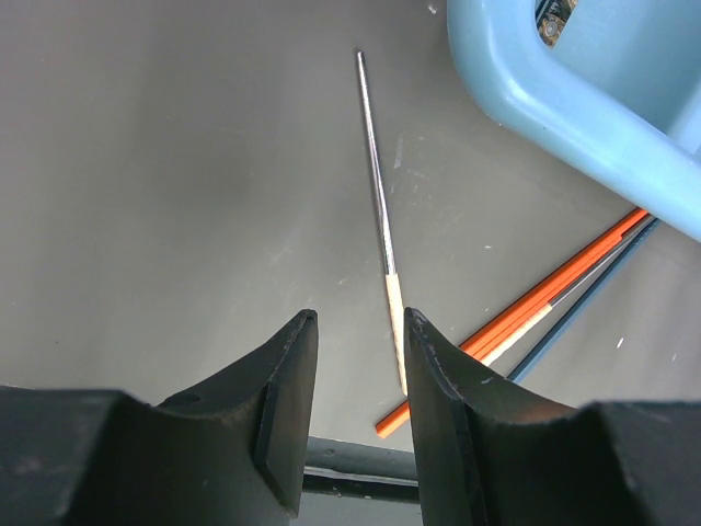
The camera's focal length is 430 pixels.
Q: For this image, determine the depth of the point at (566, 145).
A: 119mm.
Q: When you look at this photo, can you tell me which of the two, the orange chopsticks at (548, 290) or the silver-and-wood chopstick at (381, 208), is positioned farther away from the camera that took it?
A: The orange chopsticks.
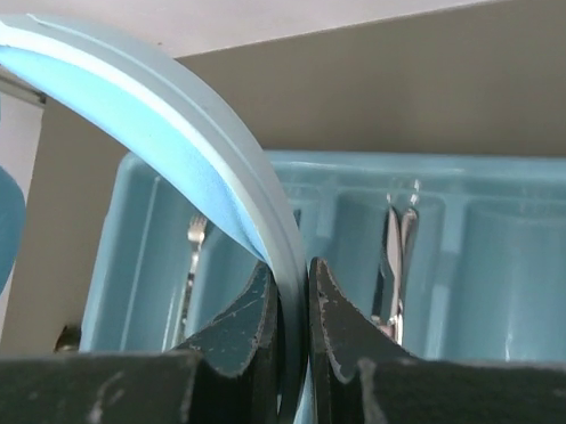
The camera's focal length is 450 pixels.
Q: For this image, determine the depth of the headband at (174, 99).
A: 107mm.
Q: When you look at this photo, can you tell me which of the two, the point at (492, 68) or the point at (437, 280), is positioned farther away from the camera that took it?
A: The point at (492, 68).
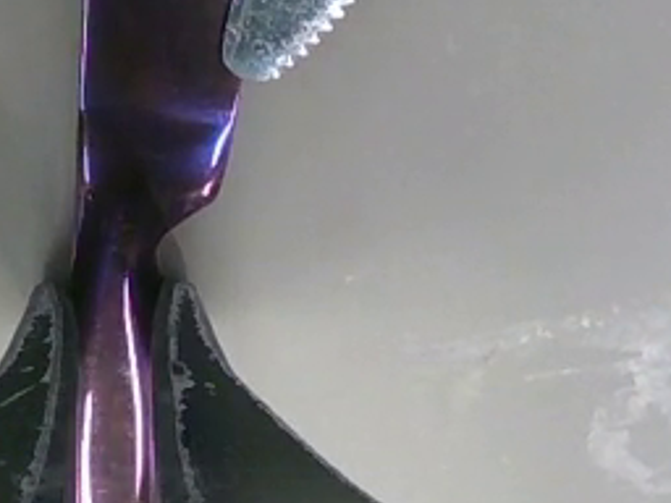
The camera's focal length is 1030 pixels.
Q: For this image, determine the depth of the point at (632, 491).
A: 194mm.
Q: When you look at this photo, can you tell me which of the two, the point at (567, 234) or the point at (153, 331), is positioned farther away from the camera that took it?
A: The point at (567, 234).
